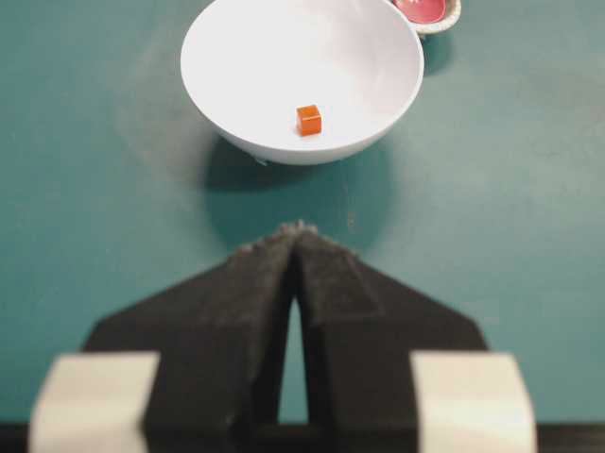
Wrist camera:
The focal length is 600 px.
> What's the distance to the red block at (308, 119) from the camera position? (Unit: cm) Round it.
32 centimetres.
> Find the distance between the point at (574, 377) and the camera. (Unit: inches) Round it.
11 inches.
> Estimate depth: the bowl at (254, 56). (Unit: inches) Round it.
14 inches.
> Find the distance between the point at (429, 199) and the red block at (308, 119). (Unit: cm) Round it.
8 centimetres.
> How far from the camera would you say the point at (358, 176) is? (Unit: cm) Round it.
32 centimetres.
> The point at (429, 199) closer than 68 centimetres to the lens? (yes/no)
Yes.
